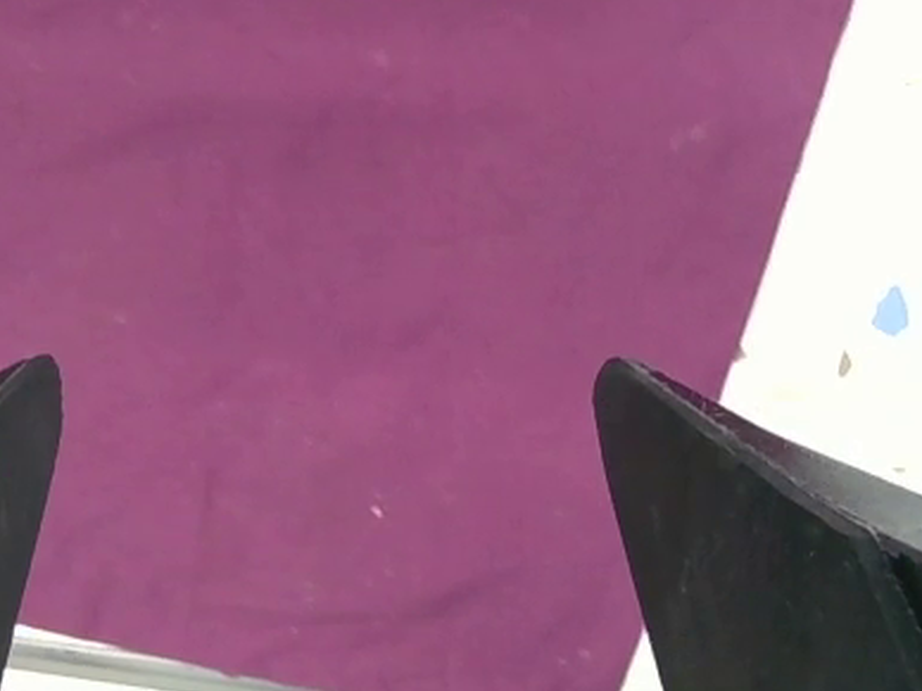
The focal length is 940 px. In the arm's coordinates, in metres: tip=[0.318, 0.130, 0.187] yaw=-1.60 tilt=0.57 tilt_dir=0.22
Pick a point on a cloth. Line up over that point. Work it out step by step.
Cloth: pixel (355, 89)
Spot straight below the gripper: (414, 153)
Offset right in the picture: about -0.020 m
Offset up in the picture: about 0.021 m
Picture right, in the arm's axes = (cos(yaw), sin(yaw)) = (cos(-1.60), sin(-1.60)) = (-0.029, -1.000)
Picture up, in the arm's axes = (-sin(yaw), cos(yaw)) = (1.000, -0.029)
Move = offset right * picture right + offset up * picture up = -0.020 * (-0.029, -1.000) + 0.021 * (1.000, -0.029) = (0.022, 0.019) m
Target = tip + move = (0.318, 0.130) + (0.022, 0.019) = (0.340, 0.149) m
Distance to move = sqrt(0.022^2 + 0.019^2) = 0.029 m
Lined up before the move (within 0.02 m)? 0.029 >= 0.02, so no
